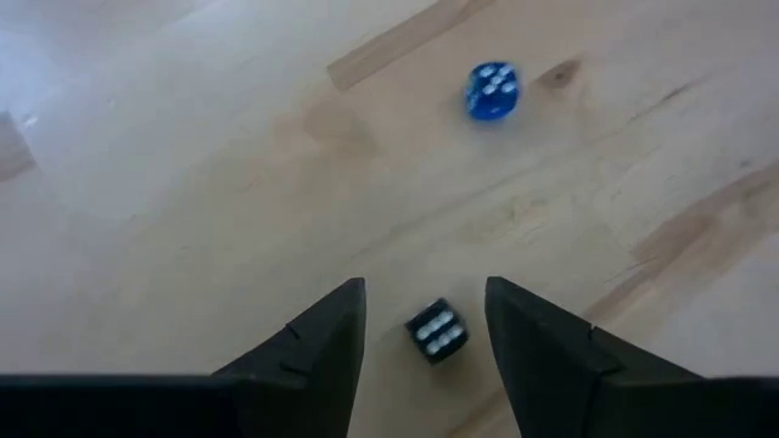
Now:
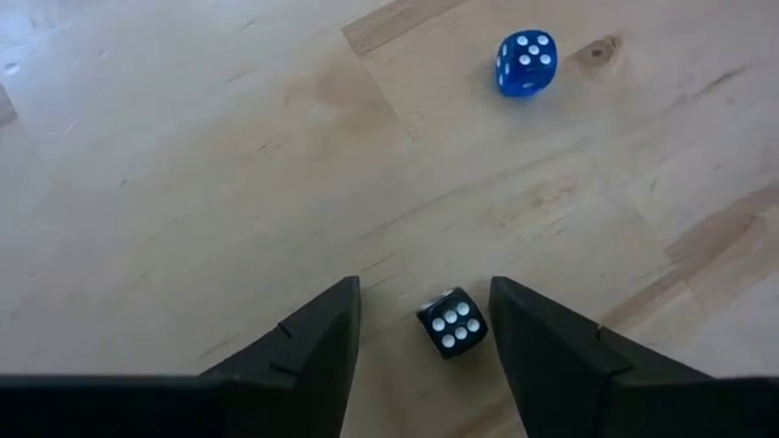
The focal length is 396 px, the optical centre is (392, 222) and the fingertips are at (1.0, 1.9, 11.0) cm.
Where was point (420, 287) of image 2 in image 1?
[408, 299]
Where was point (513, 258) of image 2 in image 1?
[493, 266]
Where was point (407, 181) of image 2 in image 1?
[390, 204]
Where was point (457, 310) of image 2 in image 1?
[439, 319]
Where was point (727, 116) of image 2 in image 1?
[681, 127]
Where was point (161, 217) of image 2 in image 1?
[168, 245]
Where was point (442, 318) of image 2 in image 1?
[426, 327]
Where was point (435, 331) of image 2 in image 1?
[420, 340]
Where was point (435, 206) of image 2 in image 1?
[417, 224]
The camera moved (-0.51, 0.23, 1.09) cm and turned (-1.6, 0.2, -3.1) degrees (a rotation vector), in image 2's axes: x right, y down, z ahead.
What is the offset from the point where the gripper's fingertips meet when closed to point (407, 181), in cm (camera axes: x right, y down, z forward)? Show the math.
Match in image 1: (390, 204)
Lens distortion: small
Corrected for the turn = (390, 204) rotated by (1.6, -0.2, 3.1) degrees = (390, 193)
Disparity in x = 390 - 407 = -17 px
Pixels from centre = 390 - 392 = -2 px
Depth = (focal length * move right - pixels from centre * move ahead) / disparity = (396 * (-0.51) - (-2) * 1.09) / (-17) = (-201.96 - (-2.18)) / (-17) = -199.78 / (-17) = 11.8 cm
Right of the camera = (x - centre x) * depth / focal length = (407 - 392) * 11.8 / 396 = 0.4 cm
Down from the camera = (y - centre y) * depth / focal length = (181 - 222) * 11.8 / 396 = -1.2 cm
Offset = (right, down, depth) - fingertips = (0.4, -1.2, 11.8) - (1.0, 1.9, 11.0) = (-0.6, -3.1, 0.8) cm
Would closing now pinch that exact spot? no
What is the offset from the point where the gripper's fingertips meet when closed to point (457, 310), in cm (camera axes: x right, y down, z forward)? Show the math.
Match in image 1: (439, 319)
Lens distortion: small
Corrected for the turn = (439, 319) rotated by (1.6, -0.2, 3.1) degrees = (432, 310)
Disparity in x = 432 - 457 = -25 px
Pixels from centre = 432 - 392 = 40 px
Depth = (focal length * move right - pixels from centre * move ahead) / disparity = (396 * (-0.51) - 40 * 1.09) / (-25) = (-201.96 - 43.6) / (-25) = -245.56 / (-25) = 9.8 cm
Right of the camera = (x - centre x) * depth / focal length = (457 - 392) * 9.8 / 396 = 1.6 cm
Down from the camera = (y - centre y) * depth / focal length = (310 - 222) * 9.8 / 396 = 2.2 cm
Offset = (right, down, depth) - fingertips = (1.6, 2.2, 9.8) - (1.0, 1.9, 11.0) = (0.6, 0.3, -1.2) cm
Would closing now pinch that exact spot? yes
